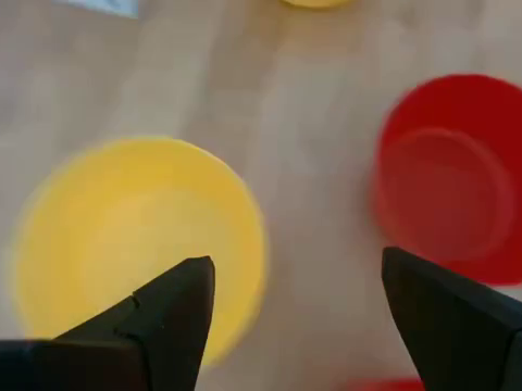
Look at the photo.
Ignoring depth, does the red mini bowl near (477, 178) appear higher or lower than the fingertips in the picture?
higher
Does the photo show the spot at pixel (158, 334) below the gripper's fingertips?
yes
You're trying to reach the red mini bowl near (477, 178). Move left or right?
right
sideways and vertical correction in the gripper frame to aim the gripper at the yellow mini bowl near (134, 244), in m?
left by 0.09 m; down by 0.04 m
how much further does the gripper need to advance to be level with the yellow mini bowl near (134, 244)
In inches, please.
approx. 4 in
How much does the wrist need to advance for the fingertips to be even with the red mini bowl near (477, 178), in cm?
approx. 12 cm
